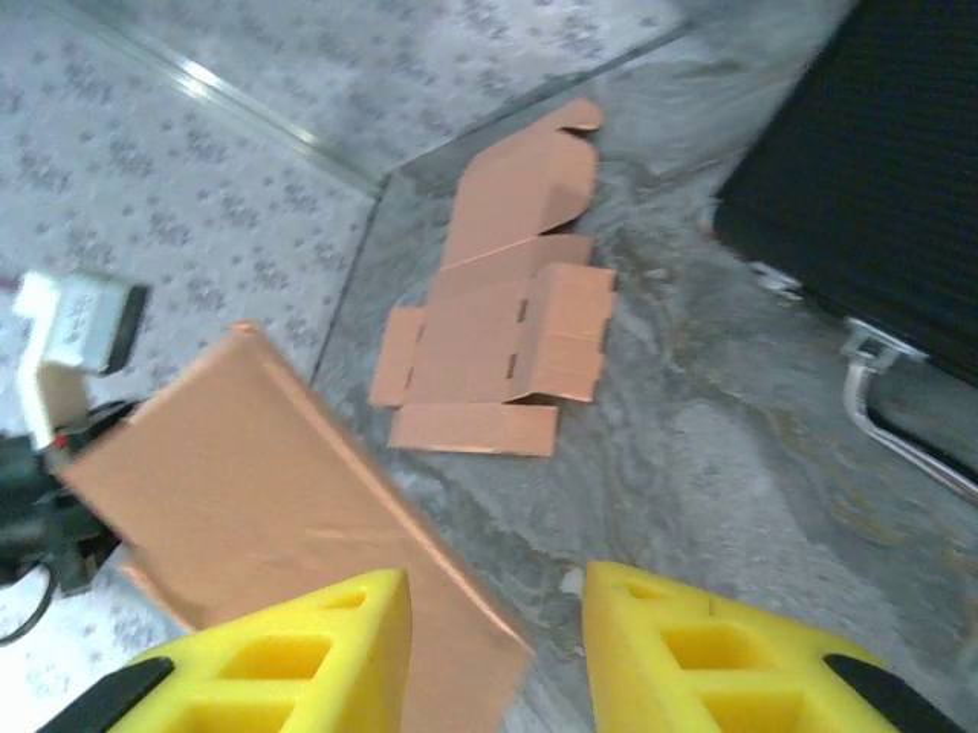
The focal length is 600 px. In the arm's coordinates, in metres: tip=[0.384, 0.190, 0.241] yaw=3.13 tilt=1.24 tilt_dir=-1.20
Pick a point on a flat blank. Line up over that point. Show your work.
Flat blank: pixel (489, 336)
Where the gripper would land: (948, 699)
Offset right in the picture ≈ -0.208 m
Offset up in the picture ≈ 0.277 m
Picture right, in the arm's axes = (cos(yaw), sin(yaw)) = (cos(3.13), sin(3.13)) = (-1.000, 0.012)
Picture up, in the arm's axes = (-sin(yaw), cos(yaw)) = (-0.012, -1.000)
Move = offset right × picture right + offset up × picture up = -0.208 × (-1.000, 0.012) + 0.277 × (-0.012, -1.000) = (0.205, -0.279) m
Target = tip + move = (0.384, 0.190) + (0.205, -0.279) = (0.589, -0.089) m
Length of the move = √(0.205² + (-0.279)²) = 0.346 m
Lined up to begin with (within 0.02 m)? 0.346 ≥ 0.02, so no
